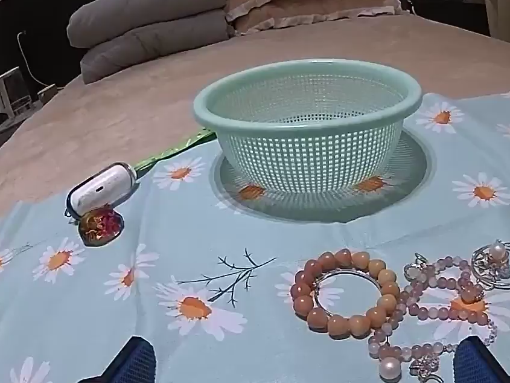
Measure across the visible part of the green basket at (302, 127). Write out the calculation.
True span ≈ 15.4 cm
Opposite edges: (205, 126), (401, 126)
Apparent span = 401 - 205 = 196 px
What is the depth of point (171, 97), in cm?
64.6
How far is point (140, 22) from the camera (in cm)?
112.4
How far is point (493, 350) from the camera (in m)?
0.18
